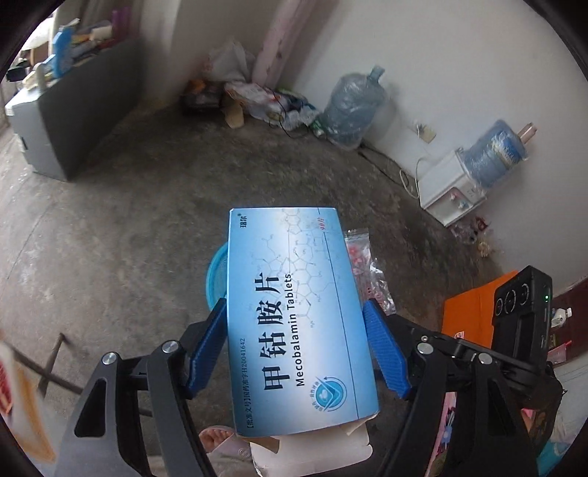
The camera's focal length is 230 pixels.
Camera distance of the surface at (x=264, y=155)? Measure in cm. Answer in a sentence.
Along the camera's viewing axis, the surface at (x=264, y=155) is 87 centimetres out.
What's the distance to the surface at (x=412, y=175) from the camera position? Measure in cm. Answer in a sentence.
Looking through the camera, the surface at (x=412, y=175) is about 128 centimetres away.
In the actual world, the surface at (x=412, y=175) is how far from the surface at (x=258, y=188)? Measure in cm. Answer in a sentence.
The distance of the surface at (x=412, y=175) from the surface at (x=258, y=188) is about 106 centimetres.
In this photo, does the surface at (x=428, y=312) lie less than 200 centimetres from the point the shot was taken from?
yes
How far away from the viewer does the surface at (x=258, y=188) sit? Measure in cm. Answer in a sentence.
The surface at (x=258, y=188) sits 79 centimetres from the camera.
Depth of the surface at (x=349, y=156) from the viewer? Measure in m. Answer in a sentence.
The distance between the lens and the surface at (x=349, y=156) is 1.09 metres.
